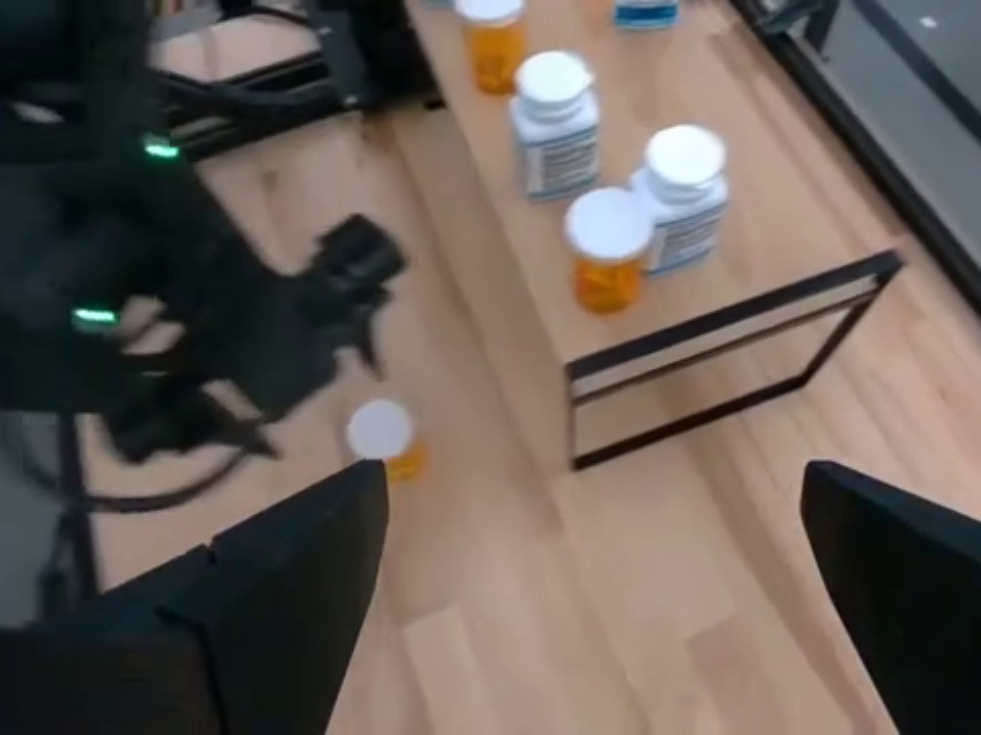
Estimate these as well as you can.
(1) If the round white cap at (379,429) got shoved toward the white bottle at (552,105), would it move to the right from the camera's view?
Solution: Yes.
(2) Which side of the round white cap at (379,429) is the white bottle at (552,105) on, right or left?
Solution: Right.
